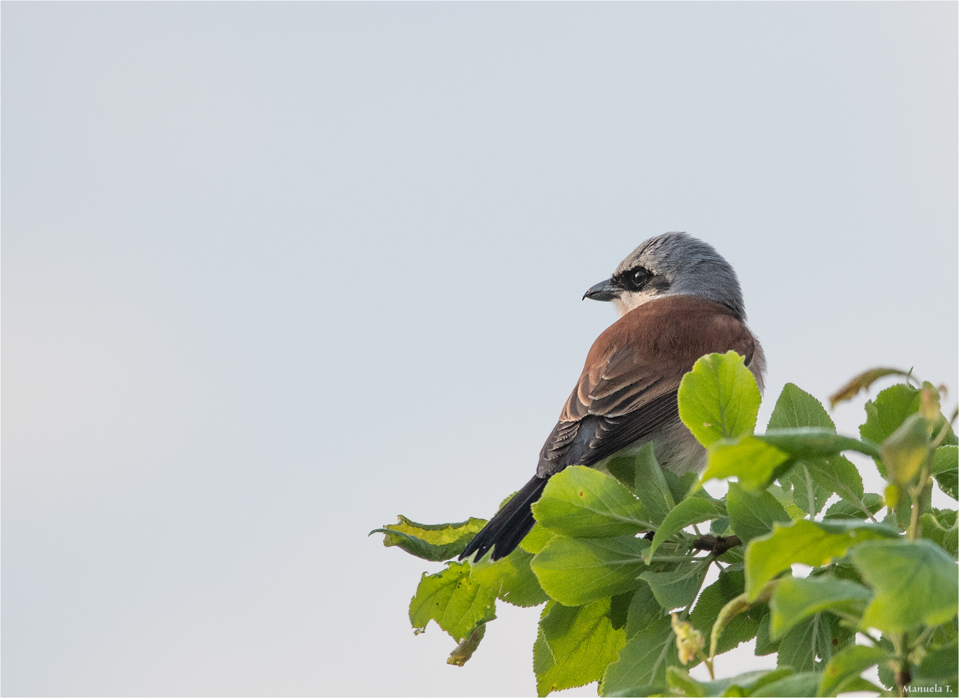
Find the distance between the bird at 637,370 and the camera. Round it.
60 cm
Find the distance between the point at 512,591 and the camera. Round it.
40 cm
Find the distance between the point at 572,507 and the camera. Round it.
36 cm
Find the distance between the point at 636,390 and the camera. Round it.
59 cm
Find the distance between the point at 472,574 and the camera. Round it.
40 cm
